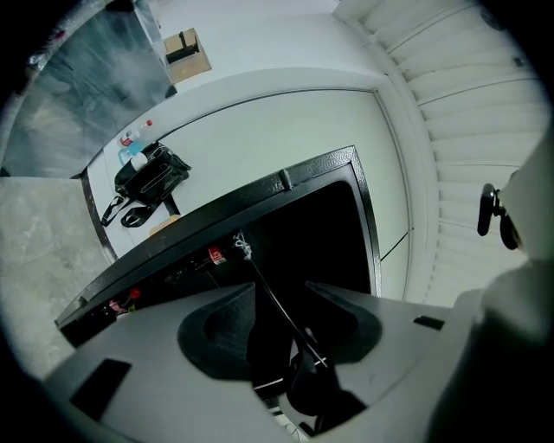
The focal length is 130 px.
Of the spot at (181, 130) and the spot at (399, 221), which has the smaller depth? The spot at (181, 130), I think.
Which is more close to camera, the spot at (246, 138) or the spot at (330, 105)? The spot at (246, 138) is closer.
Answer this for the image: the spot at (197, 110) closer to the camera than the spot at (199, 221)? no
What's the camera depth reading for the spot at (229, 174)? It's roughly 0.700 m from the lens.
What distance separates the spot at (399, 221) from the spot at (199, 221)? About 1.842 m apart.
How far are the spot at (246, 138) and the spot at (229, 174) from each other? It's about 0.246 m.
